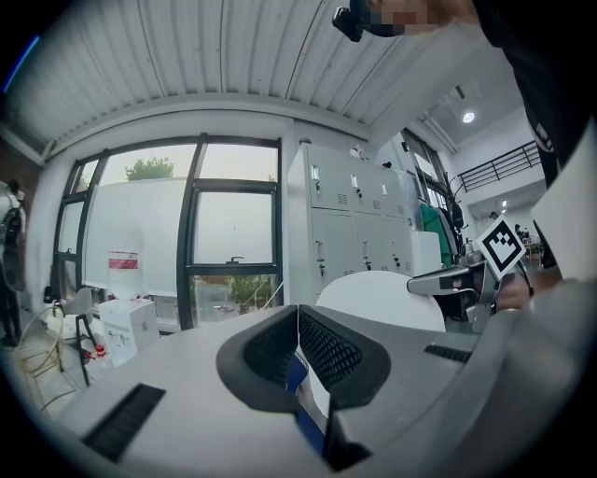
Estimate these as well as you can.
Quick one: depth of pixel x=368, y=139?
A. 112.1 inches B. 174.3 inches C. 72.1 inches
C
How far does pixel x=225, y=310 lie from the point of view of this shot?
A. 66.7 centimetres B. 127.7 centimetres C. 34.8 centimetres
B
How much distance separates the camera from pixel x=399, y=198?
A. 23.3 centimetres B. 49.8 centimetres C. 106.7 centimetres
C
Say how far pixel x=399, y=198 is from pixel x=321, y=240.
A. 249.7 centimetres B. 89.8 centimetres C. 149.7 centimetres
B
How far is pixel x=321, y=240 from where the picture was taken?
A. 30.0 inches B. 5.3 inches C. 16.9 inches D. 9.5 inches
A
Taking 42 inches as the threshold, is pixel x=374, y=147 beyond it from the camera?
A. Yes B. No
A
